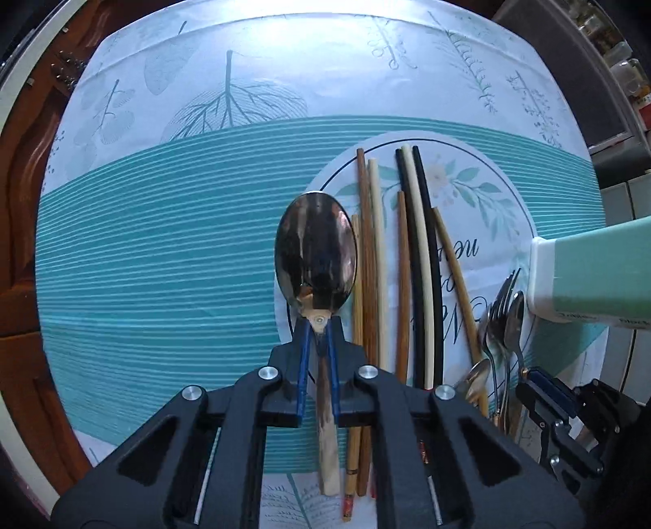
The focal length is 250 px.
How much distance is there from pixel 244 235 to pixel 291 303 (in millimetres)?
44

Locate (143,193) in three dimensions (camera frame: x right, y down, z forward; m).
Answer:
(-0.112, -0.040, 0.127)

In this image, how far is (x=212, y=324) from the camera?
125 millimetres

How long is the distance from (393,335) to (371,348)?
15mm

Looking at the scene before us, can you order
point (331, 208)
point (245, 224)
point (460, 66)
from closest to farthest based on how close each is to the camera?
point (331, 208)
point (245, 224)
point (460, 66)

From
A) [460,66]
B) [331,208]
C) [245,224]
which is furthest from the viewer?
[460,66]

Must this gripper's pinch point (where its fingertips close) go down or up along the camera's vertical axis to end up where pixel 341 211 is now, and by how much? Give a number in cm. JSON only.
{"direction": "up", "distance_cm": 5.5}

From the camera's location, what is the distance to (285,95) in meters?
0.137

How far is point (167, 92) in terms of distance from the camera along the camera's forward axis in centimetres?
13.2

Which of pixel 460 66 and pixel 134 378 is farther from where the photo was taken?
pixel 460 66

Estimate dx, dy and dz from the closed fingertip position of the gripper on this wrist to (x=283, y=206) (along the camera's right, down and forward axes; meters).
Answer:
(-0.019, -0.062, 0.001)

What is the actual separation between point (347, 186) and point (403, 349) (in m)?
0.096

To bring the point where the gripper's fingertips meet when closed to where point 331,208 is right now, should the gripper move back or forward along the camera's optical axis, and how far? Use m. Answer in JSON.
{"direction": "back", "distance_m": 0.021}

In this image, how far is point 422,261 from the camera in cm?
13.1

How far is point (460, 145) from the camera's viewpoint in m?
0.142

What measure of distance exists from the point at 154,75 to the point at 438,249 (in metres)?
0.254

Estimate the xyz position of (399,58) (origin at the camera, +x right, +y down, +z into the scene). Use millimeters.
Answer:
(63, -157, 146)

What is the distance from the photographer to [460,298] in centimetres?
13.3

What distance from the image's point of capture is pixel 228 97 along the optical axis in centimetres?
13.4

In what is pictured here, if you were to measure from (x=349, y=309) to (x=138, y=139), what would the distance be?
0.596 feet

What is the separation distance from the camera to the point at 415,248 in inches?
5.20

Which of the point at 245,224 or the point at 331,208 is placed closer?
the point at 331,208

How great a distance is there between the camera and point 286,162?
0.133m

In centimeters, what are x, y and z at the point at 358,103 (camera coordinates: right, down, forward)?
(2.5, -9.9, 13.9)

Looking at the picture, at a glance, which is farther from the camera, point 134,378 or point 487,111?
point 487,111

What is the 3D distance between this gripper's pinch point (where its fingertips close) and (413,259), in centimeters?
6.2

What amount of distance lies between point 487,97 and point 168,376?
1.063 feet
